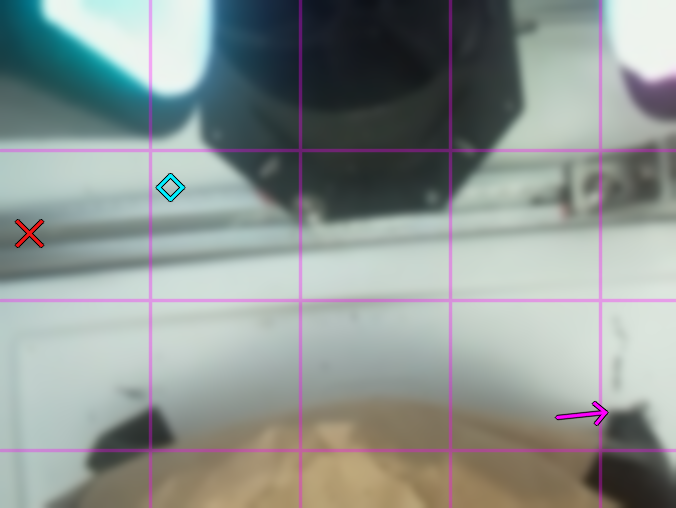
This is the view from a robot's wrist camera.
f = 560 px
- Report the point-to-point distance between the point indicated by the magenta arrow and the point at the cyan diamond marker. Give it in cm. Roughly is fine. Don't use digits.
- twenty-five centimetres
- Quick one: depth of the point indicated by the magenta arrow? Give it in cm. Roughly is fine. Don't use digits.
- twenty-seven centimetres
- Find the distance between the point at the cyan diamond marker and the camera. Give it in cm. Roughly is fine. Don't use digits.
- thirty-one centimetres
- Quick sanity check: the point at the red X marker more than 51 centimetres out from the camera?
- nope
